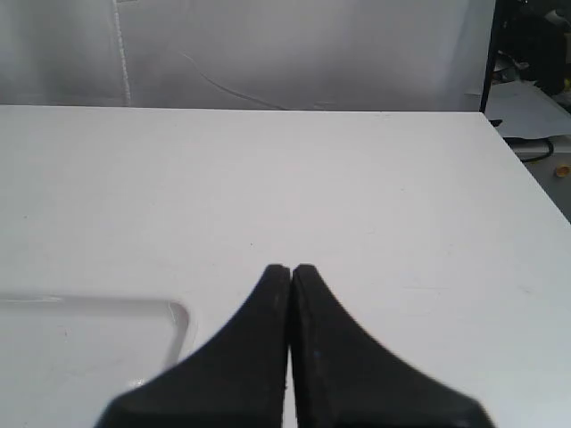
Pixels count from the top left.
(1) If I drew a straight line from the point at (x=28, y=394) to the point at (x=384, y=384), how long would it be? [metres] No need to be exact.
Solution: Approximately 0.31 m.
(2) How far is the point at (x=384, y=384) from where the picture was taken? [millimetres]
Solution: 61 mm from the camera.
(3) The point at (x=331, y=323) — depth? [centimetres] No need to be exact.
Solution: It's about 8 cm away.
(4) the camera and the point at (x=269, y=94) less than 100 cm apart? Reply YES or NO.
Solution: YES.
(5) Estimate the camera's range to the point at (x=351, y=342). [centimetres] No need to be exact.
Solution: That's 8 cm.
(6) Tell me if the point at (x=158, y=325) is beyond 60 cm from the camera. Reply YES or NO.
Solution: NO.
